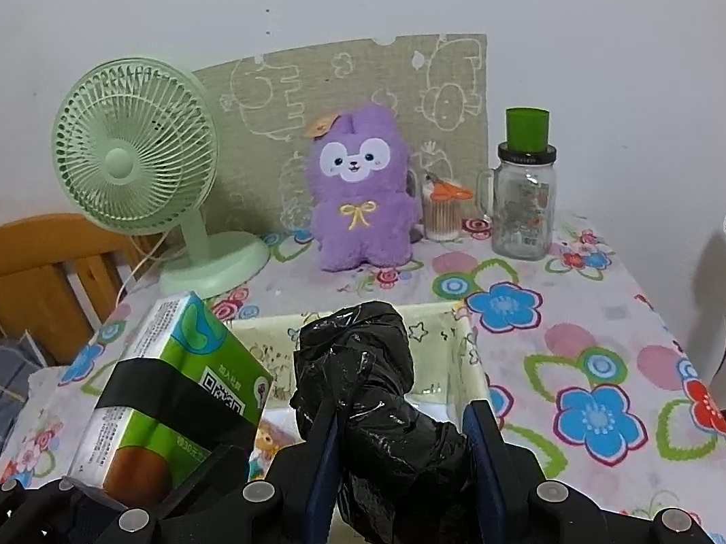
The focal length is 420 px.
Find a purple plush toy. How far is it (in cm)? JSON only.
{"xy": [364, 213], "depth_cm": 49.5}
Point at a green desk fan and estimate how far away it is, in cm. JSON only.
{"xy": [133, 134], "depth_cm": 33.9}
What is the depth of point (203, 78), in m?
0.501
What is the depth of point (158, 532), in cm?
6.3
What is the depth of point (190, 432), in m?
0.110
